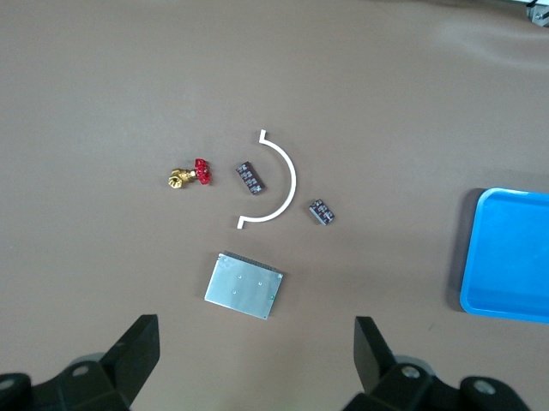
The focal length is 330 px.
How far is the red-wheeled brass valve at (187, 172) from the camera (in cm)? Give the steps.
Physical size ~ 7.5 cm
Opposite edges: (170, 175), (209, 170)
Apparent size = sqrt((209 - 170)**2 + (175 - 170)**2) = 39 px
Distance from the camera = focal length * physical size / apparent size = 330 * 7.5 / 39 = 63.5 cm
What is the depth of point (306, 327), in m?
0.698
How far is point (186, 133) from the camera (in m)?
0.657
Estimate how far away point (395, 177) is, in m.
0.678
